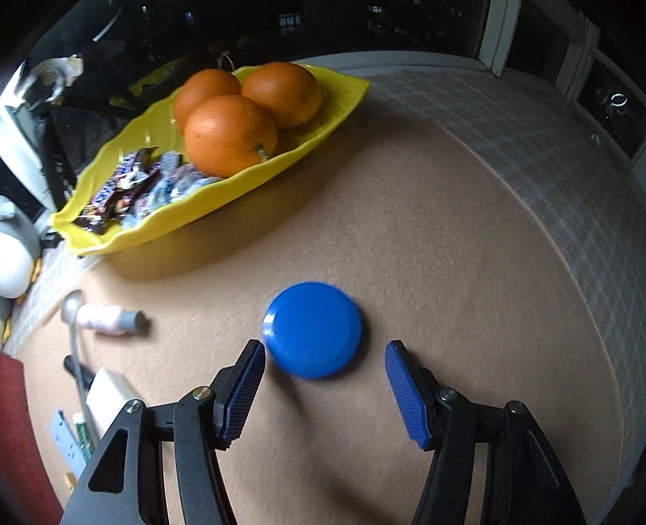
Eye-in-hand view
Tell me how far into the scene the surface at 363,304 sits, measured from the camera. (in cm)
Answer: The surface at 363,304 sits about 13.8 cm away.
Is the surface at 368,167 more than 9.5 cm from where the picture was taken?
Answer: yes
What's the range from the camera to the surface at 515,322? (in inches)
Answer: Its depth is about 5.0 in.
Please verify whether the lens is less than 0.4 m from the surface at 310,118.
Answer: yes
